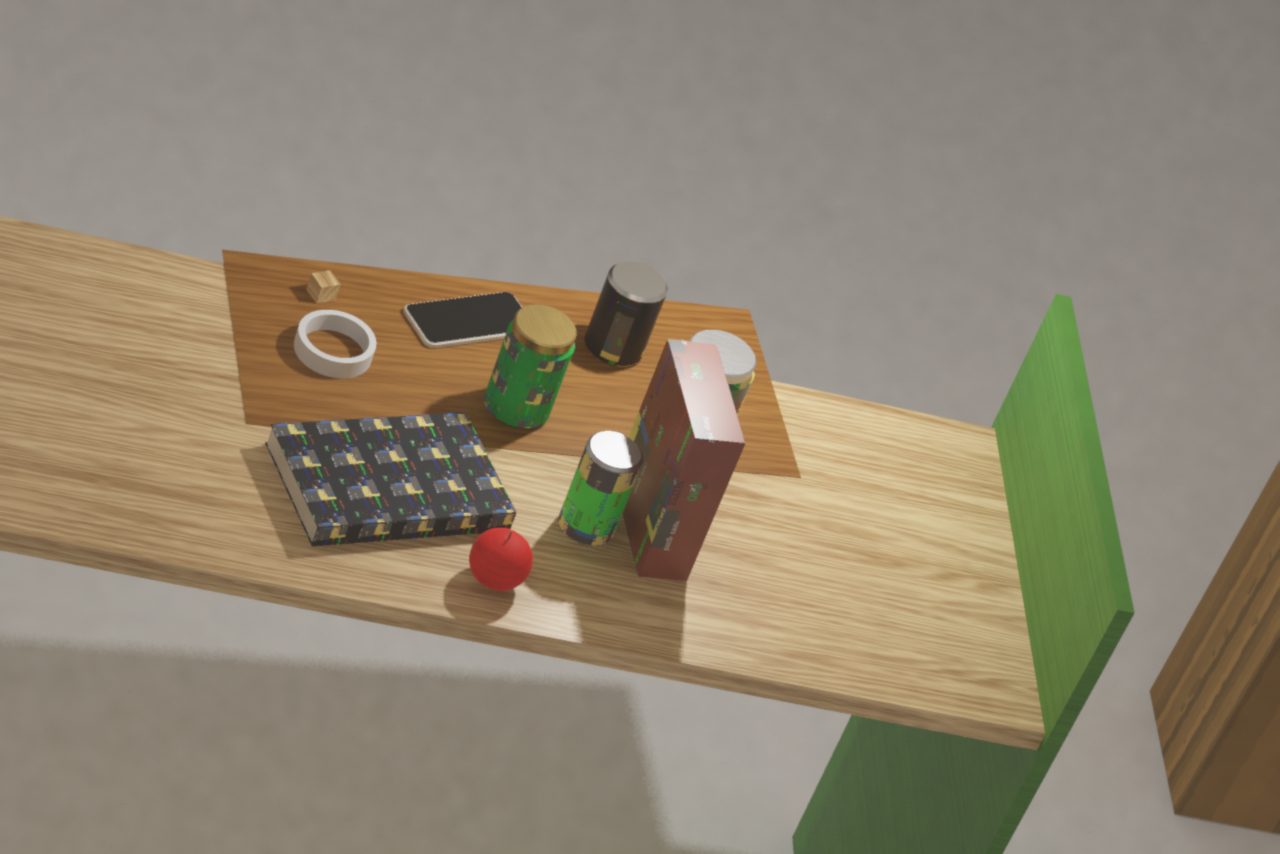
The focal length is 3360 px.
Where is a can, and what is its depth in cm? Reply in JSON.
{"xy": [625, 313], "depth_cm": 396.5}
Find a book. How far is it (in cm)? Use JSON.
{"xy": [389, 478], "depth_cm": 370.9}
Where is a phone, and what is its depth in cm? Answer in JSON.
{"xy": [463, 319], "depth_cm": 399.0}
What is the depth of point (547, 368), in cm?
382.0
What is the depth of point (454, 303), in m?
4.007
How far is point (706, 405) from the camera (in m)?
3.670
